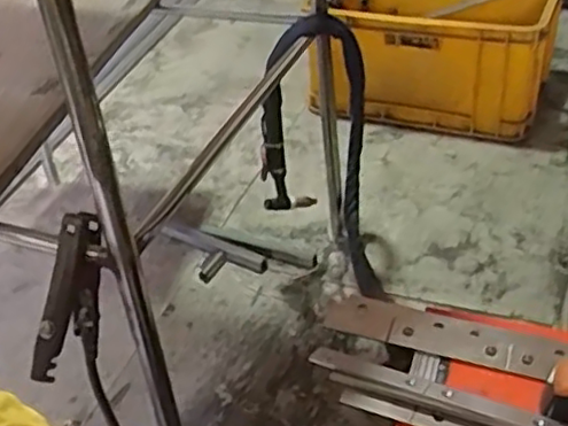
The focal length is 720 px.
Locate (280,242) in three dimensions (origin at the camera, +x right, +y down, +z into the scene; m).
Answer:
(-0.006, 0.056, 1.348)

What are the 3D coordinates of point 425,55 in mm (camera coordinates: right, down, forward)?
(311, -346, 1577)

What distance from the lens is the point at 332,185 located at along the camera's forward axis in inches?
52.25

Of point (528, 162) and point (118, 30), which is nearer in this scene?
point (118, 30)

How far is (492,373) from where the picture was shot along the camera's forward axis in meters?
0.603

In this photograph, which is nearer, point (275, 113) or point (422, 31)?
point (275, 113)

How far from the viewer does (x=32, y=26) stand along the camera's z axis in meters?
1.019

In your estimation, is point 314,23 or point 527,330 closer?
point 527,330

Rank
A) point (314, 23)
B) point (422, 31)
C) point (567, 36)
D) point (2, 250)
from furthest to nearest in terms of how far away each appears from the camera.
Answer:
1. point (567, 36)
2. point (422, 31)
3. point (2, 250)
4. point (314, 23)

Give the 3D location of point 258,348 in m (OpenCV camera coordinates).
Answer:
(-0.040, 0.215, 1.150)

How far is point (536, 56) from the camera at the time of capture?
4.819ft

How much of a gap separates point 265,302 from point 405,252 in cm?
28.5

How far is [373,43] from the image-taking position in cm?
159.7

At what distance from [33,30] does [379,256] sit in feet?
2.274

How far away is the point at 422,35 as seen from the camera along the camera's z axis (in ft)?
5.091

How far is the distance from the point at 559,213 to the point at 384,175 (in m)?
0.356

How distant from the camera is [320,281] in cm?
125.8

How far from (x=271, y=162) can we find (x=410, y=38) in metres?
0.629

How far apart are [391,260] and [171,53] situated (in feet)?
3.705

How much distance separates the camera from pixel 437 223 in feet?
4.510

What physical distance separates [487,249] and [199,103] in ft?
2.817

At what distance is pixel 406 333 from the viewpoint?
0.630 m

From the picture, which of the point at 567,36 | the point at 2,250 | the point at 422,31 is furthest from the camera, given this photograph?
the point at 567,36
